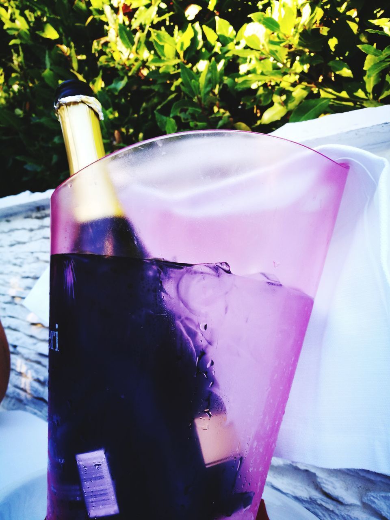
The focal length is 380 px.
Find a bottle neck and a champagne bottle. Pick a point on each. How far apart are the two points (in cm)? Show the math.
Bottle neck: pixel (83, 156), depth: about 36.2 cm
Champagne bottle: pixel (91, 193), depth: about 27.2 cm
Offset across the image: about 6.0 cm
Depth offset = 36.2 - 27.2 = 9.0 cm
Straight-line distance = sqrt(offset across the image^2 + depth offset^2) = sqrt(6.0^2 + 9.0^2) = 10.8 cm
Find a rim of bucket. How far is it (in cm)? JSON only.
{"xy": [187, 133], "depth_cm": 25.2}
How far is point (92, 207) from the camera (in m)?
0.272
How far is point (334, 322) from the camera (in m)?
0.334
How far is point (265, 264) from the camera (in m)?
0.271
